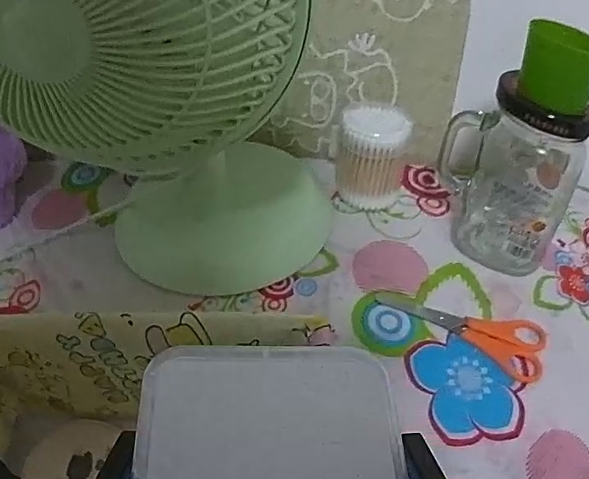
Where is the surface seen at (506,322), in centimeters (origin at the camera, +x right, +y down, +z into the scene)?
(15.4, 5.6, 34.2)

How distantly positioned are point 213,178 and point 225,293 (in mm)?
87

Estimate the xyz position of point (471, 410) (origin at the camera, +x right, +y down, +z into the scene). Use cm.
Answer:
(11.3, 10.4, 29.2)

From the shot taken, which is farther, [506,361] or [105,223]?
[105,223]

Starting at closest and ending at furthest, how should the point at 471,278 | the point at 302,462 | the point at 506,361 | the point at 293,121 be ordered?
the point at 302,462
the point at 506,361
the point at 471,278
the point at 293,121

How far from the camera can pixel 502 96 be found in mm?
309

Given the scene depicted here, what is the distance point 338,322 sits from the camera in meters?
0.342

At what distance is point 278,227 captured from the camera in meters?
0.385

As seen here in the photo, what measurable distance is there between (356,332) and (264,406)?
0.790ft

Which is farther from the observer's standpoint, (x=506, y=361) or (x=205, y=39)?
(x=506, y=361)

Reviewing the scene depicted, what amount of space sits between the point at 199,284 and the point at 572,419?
0.910 feet

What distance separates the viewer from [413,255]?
38.9 cm

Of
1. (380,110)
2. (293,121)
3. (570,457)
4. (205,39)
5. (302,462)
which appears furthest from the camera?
(293,121)

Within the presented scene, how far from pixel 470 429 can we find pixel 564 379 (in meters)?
0.086

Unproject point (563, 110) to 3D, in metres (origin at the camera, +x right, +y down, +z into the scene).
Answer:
(0.171, -0.087, 0.286)

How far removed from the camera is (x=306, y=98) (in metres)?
0.454

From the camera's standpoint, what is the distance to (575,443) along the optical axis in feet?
0.893

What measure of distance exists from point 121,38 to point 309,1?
0.077 meters

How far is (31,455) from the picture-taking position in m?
0.245

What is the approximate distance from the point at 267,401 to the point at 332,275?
273mm

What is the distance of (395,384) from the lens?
12.07 inches

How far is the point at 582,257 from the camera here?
396 millimetres
